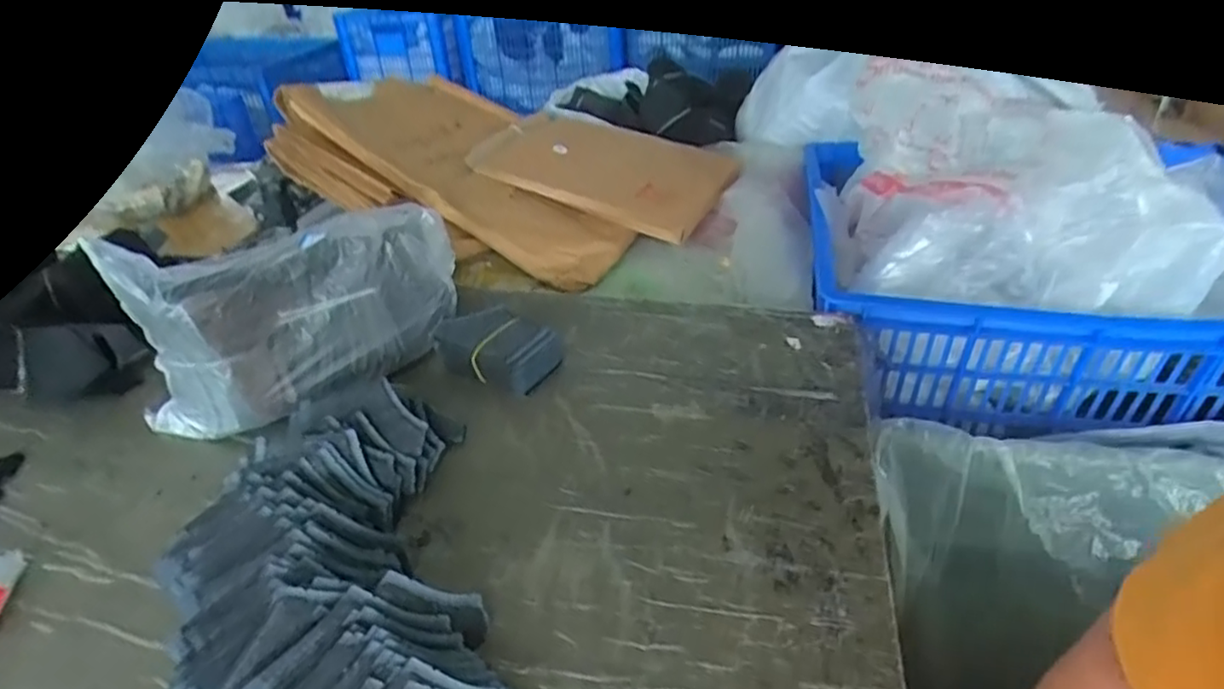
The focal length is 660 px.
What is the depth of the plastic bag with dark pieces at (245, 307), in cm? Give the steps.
Endpoints: (103, 283), (451, 243)
True span: about 33.6 cm
Span in pixels = sqrt((451 - 103)^2 + (283 - 243)^2) = 350 px
Distance = focal length * true span / span in pixels = 660 * 33.6 / 350 = 63.4 cm
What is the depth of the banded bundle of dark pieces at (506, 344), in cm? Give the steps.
Endpoints: (438, 325), (558, 368)
True span: about 12.8 cm
Span in pixels = sqrt((558 - 438)^2 + (368 - 325)^2) = 127 px
Distance = focal length * true span / span in pixels = 660 * 12.8 / 127 = 66.5 cm
